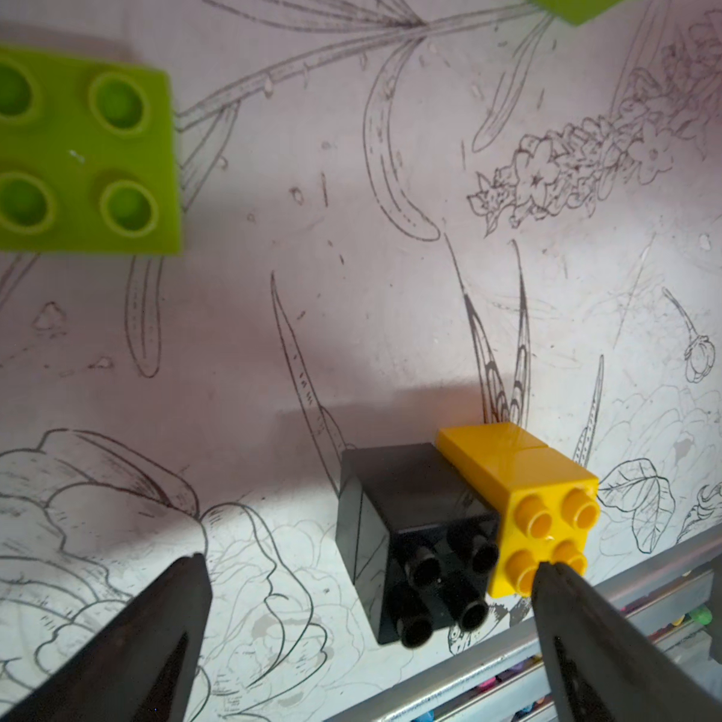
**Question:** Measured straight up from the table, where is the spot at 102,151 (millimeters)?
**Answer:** 20 mm.

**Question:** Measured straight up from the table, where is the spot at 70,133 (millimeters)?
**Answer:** 21 mm.

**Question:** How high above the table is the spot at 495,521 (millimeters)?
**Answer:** 39 mm.

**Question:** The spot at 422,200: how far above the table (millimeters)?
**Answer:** 0 mm.

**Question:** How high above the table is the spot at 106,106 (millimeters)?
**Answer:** 21 mm.

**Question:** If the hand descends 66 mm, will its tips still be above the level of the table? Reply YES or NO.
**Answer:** NO.

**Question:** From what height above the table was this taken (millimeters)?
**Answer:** 113 mm.

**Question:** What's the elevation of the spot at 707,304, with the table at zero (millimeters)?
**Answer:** 0 mm.

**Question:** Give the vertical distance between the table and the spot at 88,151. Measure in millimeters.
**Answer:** 21 mm.

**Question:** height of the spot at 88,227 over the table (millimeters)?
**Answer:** 20 mm.

